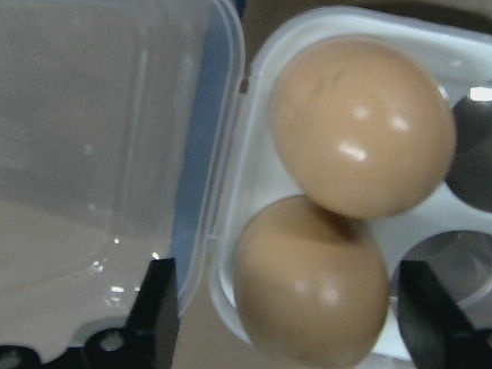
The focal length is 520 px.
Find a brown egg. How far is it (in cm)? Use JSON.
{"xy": [311, 277], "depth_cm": 12.7}
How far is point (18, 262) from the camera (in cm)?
18.6
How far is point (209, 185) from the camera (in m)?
0.172
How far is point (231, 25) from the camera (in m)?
0.162
